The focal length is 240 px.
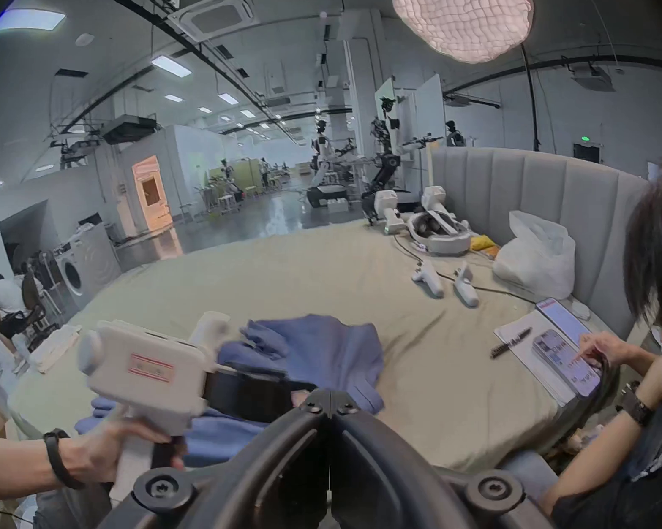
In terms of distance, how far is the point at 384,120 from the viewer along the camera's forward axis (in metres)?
2.465

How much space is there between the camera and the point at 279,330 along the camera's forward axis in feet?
1.605

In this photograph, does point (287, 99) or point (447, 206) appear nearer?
point (447, 206)

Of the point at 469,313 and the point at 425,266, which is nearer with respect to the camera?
the point at 469,313

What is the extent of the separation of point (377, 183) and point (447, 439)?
9.425 feet

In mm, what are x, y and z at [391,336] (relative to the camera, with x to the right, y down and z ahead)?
(121, 141, 450)

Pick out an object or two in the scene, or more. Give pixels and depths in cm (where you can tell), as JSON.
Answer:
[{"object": "white plastic bag", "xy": [537, 259], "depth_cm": 46.7}, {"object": "grey headboard", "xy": [540, 182]}, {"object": "phone", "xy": [564, 355]}]

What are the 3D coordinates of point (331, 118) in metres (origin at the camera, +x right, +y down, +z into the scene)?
(0.021, -4.571, 6.626)

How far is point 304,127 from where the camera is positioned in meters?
6.737

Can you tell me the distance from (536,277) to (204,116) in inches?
341.51

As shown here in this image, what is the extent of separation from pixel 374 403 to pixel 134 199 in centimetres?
849.6

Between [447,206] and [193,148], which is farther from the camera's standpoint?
[193,148]

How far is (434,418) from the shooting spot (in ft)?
0.903

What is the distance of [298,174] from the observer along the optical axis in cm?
682.9

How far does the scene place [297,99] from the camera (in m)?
6.590

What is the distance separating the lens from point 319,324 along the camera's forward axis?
470mm

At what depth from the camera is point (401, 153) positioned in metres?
2.513

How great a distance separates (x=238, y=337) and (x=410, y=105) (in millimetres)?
4017
